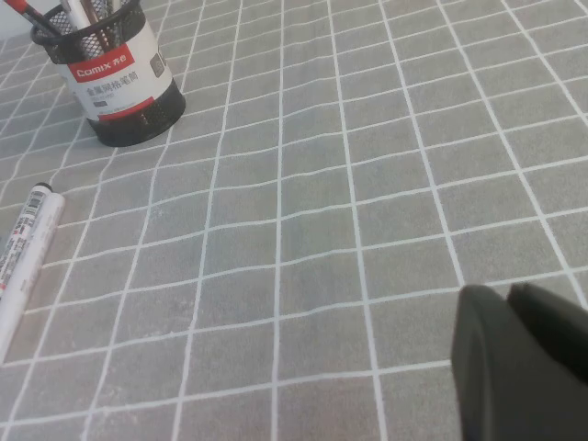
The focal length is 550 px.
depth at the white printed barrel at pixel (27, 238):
401 mm
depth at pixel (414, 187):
341 mm
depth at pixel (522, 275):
275 mm
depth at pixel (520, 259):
282 mm
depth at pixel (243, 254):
343 mm
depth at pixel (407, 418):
240 mm
